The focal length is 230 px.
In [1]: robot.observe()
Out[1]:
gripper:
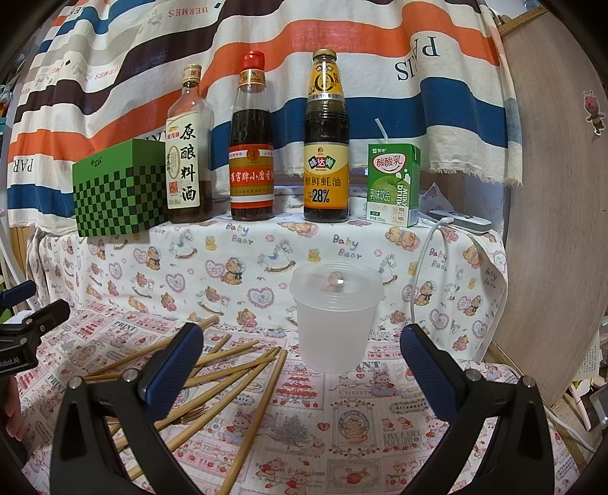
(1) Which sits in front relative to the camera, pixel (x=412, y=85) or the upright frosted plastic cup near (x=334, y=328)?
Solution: The upright frosted plastic cup near (x=334, y=328)
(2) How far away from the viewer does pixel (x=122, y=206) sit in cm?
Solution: Roughly 24.7 centimeters
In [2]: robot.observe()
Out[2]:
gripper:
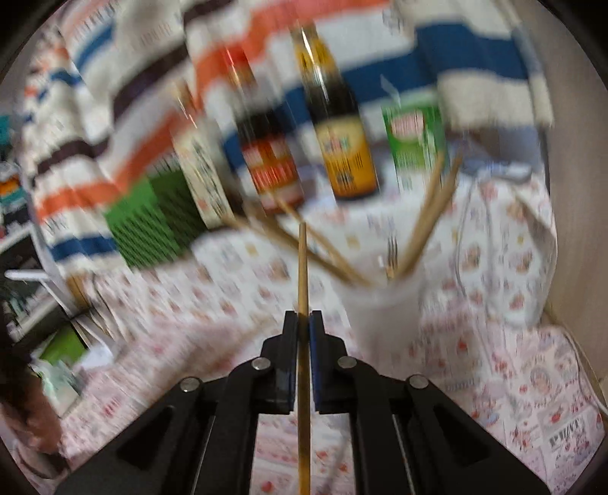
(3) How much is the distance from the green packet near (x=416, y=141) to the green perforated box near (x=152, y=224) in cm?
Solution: Roughly 37.3 centimeters
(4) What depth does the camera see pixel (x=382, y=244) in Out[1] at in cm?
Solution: Roughly 27.0 centimeters
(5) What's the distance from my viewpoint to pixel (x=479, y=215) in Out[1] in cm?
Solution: Roughly 31.4 centimeters
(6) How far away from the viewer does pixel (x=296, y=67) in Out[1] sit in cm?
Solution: Roughly 24.7 centimeters
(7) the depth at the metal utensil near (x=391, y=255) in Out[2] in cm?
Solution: Roughly 25.3 centimeters
